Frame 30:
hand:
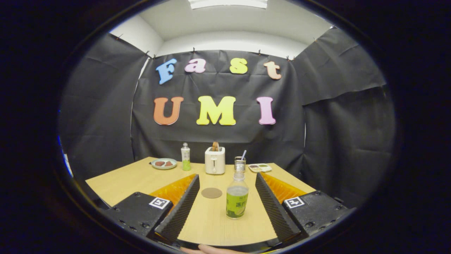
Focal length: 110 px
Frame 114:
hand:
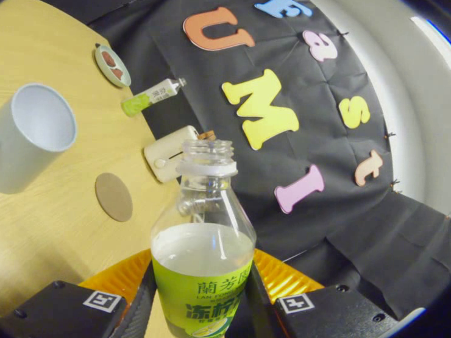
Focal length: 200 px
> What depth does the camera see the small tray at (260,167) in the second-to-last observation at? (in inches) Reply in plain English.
The camera is 28.9in from the small tray at (260,167) in the second-to-last observation.
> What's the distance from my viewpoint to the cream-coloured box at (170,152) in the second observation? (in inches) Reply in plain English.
Maybe 19.7in.
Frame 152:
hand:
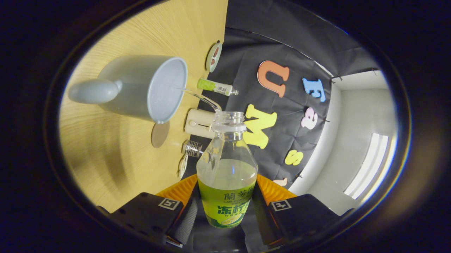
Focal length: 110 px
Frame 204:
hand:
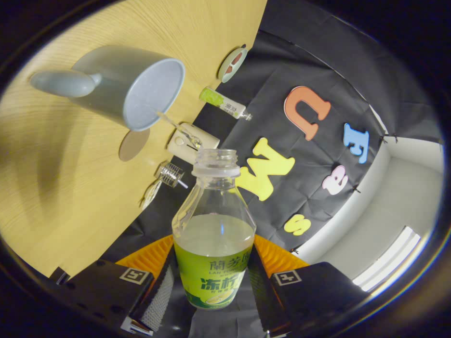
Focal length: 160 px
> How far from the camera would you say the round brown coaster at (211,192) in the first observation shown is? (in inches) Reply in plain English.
Looks like 16.4in.
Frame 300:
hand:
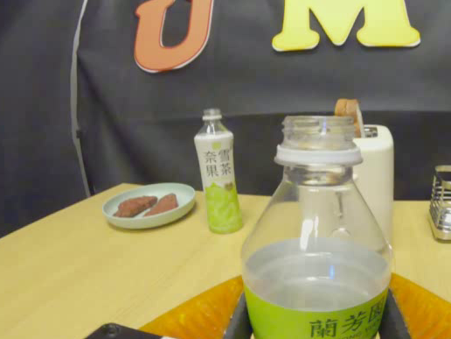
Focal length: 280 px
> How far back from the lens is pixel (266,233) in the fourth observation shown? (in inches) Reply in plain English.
Its depth is about 41.2in.
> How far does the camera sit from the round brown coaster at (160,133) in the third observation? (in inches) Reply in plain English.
12.3in or so.
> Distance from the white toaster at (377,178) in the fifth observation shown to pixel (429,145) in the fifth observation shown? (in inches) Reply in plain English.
Around 12.3in.
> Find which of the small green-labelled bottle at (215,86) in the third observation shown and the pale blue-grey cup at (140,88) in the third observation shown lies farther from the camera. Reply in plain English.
The small green-labelled bottle, it's more distant.
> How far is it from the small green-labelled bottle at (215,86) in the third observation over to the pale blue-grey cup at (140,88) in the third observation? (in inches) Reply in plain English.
The distance is about 18.5in.
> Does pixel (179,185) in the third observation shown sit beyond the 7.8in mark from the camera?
No.
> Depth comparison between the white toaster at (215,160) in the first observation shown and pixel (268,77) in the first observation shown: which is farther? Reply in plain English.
It would be pixel (268,77) in the first observation shown.
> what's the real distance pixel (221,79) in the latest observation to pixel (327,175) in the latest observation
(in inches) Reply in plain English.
roughly 23.7in
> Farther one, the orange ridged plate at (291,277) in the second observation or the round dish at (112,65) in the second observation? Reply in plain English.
The round dish is more distant.
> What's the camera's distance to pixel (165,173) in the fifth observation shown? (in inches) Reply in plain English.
That's 30.1in.
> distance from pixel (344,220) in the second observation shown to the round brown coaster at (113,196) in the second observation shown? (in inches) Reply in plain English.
Close to 44.8in.
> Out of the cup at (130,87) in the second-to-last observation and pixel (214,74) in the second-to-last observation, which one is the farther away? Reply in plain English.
Pixel (214,74) in the second-to-last observation.
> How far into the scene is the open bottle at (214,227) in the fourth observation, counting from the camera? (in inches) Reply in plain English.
Around 3.6in.
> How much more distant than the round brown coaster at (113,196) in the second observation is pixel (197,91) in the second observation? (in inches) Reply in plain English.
Roughly 16.3in.
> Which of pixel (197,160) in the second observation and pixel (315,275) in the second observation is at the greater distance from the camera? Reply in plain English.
It would be pixel (315,275) in the second observation.
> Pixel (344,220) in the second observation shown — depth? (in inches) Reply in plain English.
37.5in.
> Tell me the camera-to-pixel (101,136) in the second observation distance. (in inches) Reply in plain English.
Roughly 14.2in.
